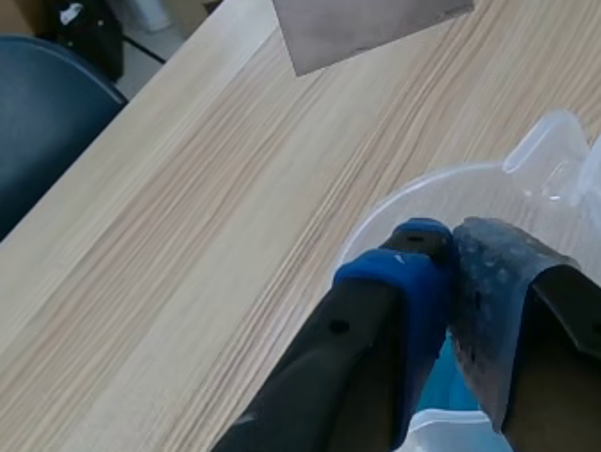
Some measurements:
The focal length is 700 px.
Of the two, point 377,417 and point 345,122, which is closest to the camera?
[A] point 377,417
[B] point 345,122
[A] point 377,417
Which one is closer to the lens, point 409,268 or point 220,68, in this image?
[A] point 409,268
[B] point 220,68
[A] point 409,268
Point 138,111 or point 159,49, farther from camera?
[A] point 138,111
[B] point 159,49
[B] point 159,49
